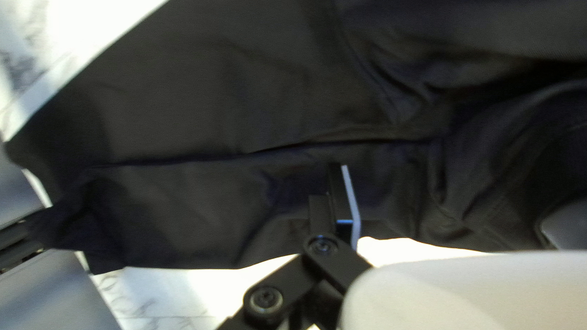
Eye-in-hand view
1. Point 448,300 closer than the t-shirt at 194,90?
Yes.
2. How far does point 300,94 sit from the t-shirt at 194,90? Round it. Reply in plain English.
Going straight from the t-shirt at 194,90 to point 300,94 covers 9 centimetres.
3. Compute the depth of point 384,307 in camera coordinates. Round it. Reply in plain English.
As far as I can tell, point 384,307 is 7 centimetres from the camera.
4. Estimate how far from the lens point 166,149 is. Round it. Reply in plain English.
The z-distance from the camera to point 166,149 is 32 centimetres.
